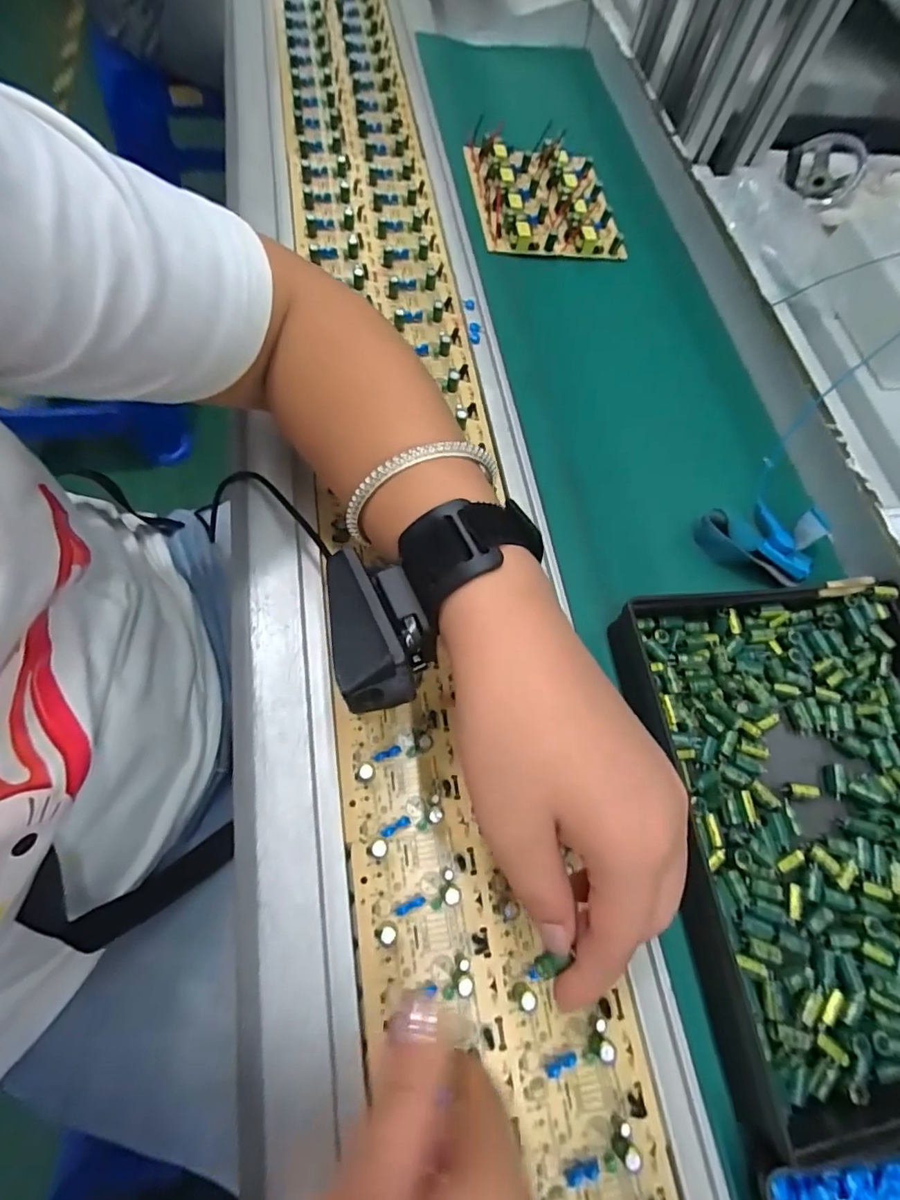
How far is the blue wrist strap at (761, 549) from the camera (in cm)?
33.9
